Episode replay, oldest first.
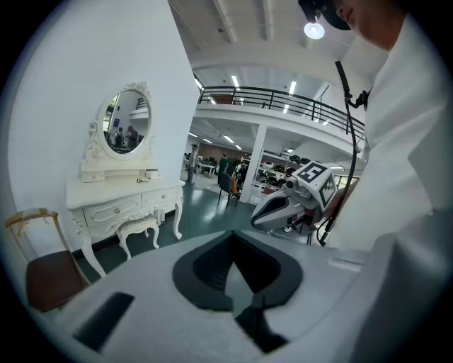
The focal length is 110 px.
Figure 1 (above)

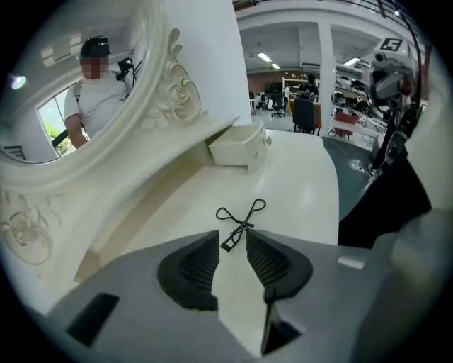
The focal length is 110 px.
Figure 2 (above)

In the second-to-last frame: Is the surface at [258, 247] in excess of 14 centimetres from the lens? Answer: No.
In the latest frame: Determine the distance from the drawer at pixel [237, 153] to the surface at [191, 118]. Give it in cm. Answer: 21.5
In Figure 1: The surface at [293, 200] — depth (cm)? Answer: 20.3
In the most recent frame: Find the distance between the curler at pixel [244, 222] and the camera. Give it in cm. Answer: 16.2
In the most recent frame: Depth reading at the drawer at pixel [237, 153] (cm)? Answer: 22.3
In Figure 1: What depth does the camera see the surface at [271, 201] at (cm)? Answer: 22.4
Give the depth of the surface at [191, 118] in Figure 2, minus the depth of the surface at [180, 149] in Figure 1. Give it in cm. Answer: -68.6
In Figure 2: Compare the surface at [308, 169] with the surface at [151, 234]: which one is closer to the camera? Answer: surface at [151, 234]
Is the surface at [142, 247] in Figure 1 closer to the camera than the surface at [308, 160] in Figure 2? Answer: No.
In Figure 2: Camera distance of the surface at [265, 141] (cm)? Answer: 24.9
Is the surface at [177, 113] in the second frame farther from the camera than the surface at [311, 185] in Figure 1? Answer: Yes.
